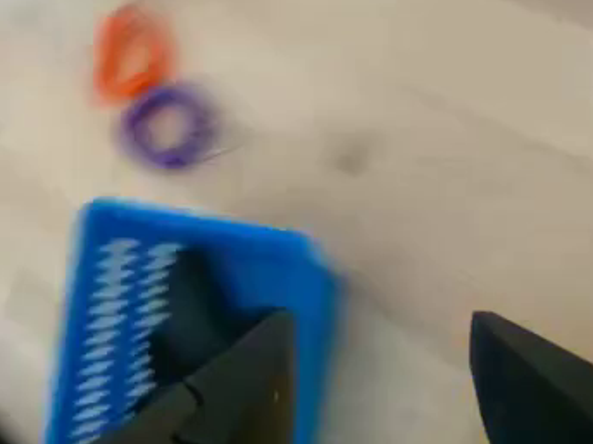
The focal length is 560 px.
- pixel 450,305 depth (from camera): 22.7 cm
- distance camera to pixel 564,303: 20.6 cm
- dist pixel 450,305 to pixel 388,7: 13.5 cm
- pixel 21,98 distance to camera: 36.5 cm
